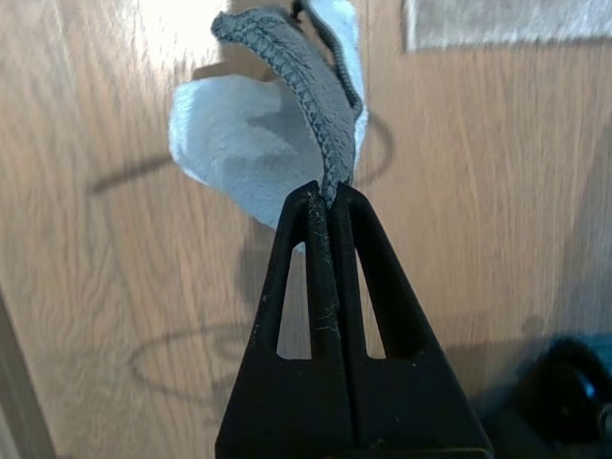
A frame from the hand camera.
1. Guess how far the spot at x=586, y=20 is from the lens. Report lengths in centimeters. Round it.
44 centimeters.
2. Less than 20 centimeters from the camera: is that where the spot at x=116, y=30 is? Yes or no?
No.
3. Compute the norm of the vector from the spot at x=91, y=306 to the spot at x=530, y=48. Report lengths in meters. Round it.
0.48 meters.
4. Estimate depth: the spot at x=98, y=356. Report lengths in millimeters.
539 millimeters.
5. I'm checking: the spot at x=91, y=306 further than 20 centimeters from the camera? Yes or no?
Yes.
